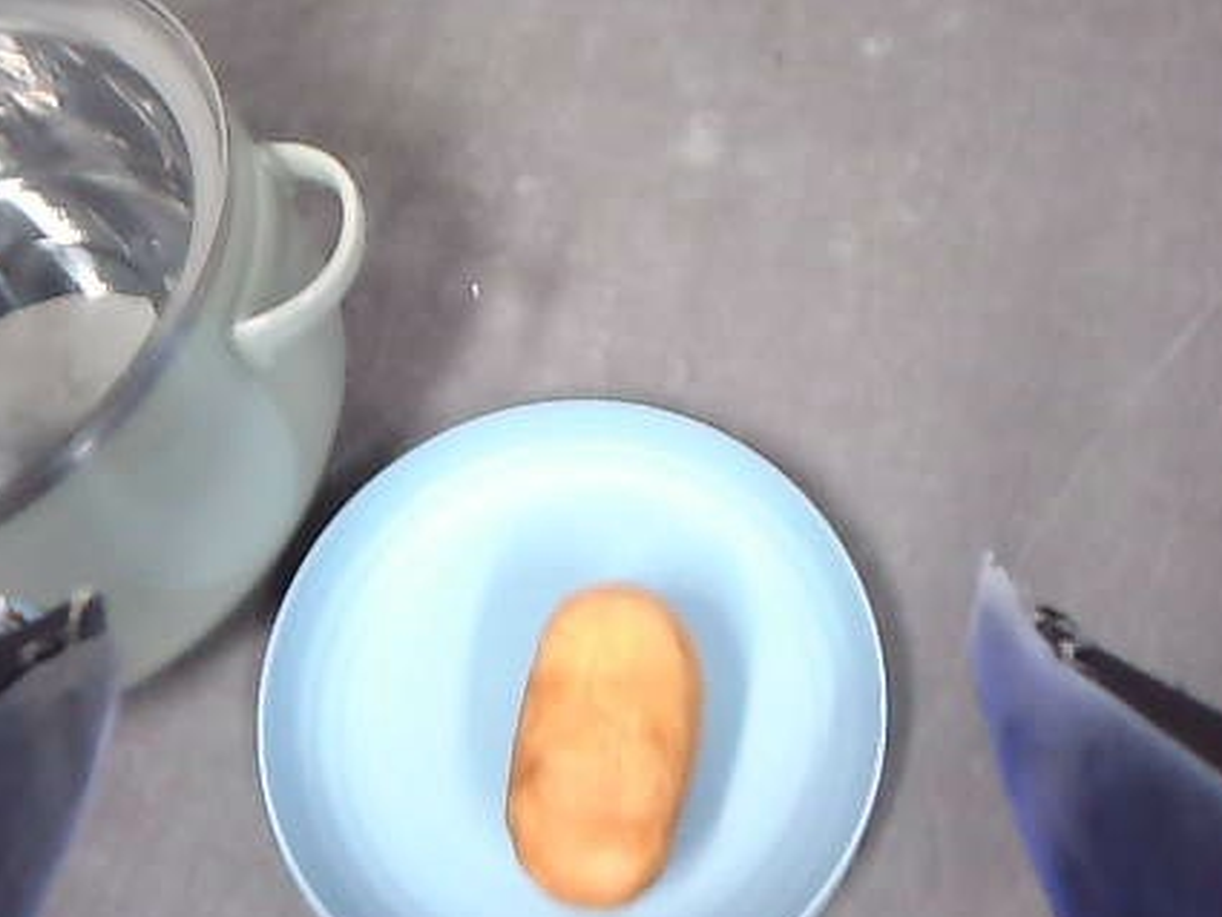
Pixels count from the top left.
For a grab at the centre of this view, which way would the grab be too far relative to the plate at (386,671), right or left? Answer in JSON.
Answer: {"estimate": "right"}
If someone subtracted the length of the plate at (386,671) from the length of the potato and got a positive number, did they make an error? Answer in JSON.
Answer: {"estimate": "yes"}
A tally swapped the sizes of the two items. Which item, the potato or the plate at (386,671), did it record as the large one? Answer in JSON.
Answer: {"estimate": "the potato"}
